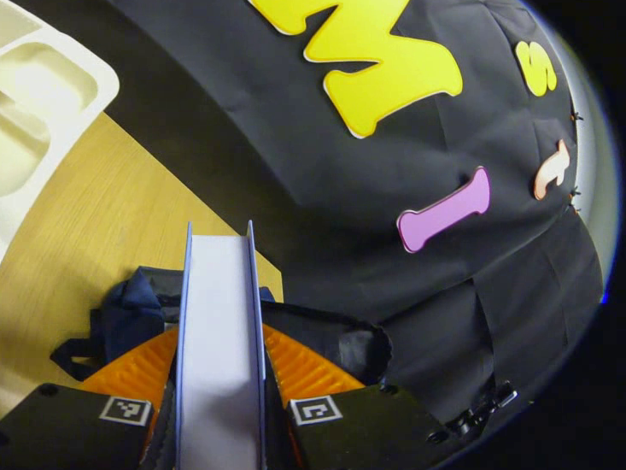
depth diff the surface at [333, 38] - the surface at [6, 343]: 22.1 centimeters.
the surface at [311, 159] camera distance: 46.7 centimeters.
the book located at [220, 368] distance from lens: 9.6 centimeters.
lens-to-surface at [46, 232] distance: 19.0 centimeters.
